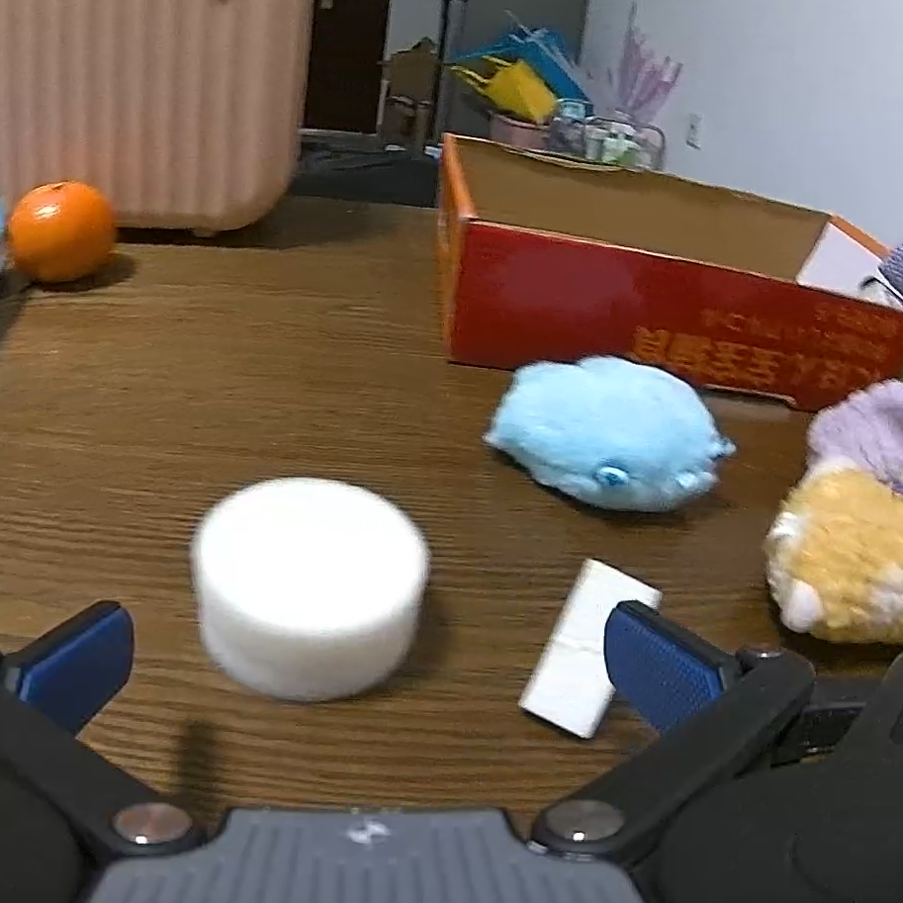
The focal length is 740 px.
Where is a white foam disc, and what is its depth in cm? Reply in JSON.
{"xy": [312, 583], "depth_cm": 17.4}
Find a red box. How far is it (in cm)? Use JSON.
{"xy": [623, 291], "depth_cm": 31.7}
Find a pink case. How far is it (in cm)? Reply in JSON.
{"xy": [89, 53], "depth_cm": 37.5}
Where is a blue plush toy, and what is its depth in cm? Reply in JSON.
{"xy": [613, 434], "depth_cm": 24.6}
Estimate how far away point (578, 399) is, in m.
0.261
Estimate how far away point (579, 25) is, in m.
2.583
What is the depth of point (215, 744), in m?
0.168
